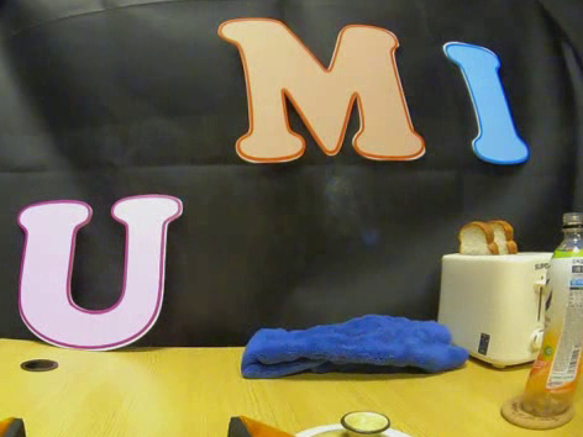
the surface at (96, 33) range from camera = 640 millimetres.
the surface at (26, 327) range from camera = 531 millimetres.
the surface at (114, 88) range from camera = 636 millimetres.
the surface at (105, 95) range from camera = 630 millimetres.
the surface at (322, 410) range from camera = 360 millimetres.
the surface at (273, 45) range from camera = 692 millimetres.
